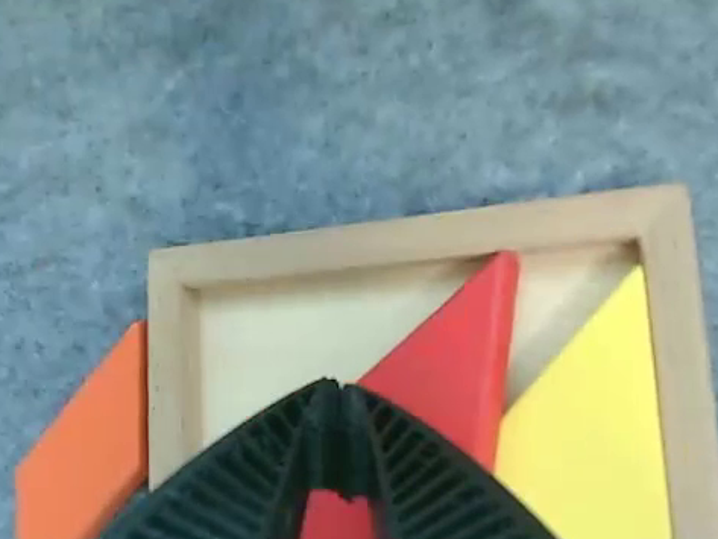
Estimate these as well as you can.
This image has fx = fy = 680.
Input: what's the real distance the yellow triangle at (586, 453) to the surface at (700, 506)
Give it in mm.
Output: about 22 millimetres
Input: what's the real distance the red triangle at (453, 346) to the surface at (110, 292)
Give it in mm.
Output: about 95 millimetres
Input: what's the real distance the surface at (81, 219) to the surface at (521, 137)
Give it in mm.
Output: about 118 millimetres
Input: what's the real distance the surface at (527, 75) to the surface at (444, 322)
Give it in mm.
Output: about 59 millimetres
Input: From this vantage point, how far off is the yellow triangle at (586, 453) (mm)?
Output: about 133 millimetres
